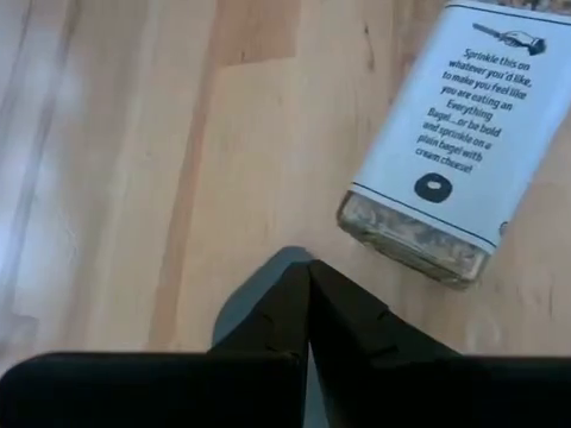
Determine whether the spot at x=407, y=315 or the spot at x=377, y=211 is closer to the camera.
Closer: the spot at x=377, y=211
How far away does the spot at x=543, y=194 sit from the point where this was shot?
Maybe 13.6 cm.
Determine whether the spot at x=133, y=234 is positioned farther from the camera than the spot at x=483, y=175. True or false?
True.
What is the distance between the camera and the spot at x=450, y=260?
Around 9.8 cm.
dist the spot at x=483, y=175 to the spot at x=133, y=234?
About 16.1 cm.
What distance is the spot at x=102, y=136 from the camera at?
It's roughly 22.2 cm from the lens.
